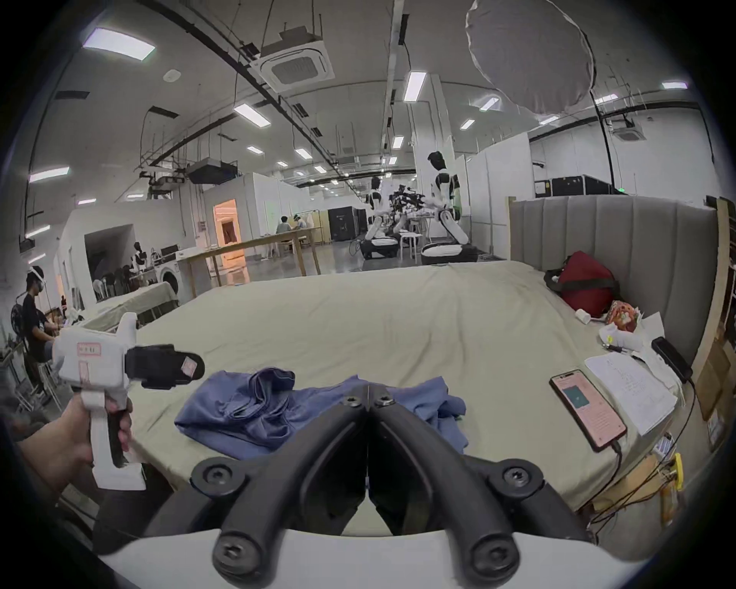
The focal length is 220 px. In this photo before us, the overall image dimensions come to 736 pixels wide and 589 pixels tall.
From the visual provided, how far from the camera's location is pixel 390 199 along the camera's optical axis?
4.047 meters

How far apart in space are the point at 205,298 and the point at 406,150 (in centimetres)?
855.6

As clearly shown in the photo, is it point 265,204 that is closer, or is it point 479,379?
point 479,379

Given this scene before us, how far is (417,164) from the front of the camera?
5.203 metres

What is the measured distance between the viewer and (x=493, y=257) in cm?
303.1

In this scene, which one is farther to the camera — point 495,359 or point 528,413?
point 495,359

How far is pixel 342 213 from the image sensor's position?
25.108ft

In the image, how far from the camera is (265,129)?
19.239 ft

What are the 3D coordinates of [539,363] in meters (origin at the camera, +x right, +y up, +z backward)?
(0.324, -0.130, -0.317)

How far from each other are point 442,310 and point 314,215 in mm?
7941

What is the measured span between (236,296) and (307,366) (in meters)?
0.889

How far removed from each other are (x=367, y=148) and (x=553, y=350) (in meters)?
9.446

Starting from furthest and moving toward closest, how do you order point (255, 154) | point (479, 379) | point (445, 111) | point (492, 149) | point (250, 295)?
point (255, 154) > point (445, 111) > point (492, 149) > point (250, 295) > point (479, 379)

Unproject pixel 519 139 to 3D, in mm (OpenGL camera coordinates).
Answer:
(1869, 1930, -1796)

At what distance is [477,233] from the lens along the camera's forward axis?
3.460 meters

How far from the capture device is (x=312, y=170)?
7495 mm

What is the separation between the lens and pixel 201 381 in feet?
1.211

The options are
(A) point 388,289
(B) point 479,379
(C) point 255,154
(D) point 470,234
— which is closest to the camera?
(B) point 479,379

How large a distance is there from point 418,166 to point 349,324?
238.48 inches

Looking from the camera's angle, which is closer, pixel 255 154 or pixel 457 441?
pixel 457 441

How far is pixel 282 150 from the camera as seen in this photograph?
704.2cm

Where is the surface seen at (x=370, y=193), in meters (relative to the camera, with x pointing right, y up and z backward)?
(0.040, 1.830, -3.675)

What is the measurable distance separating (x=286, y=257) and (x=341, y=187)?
11.521ft
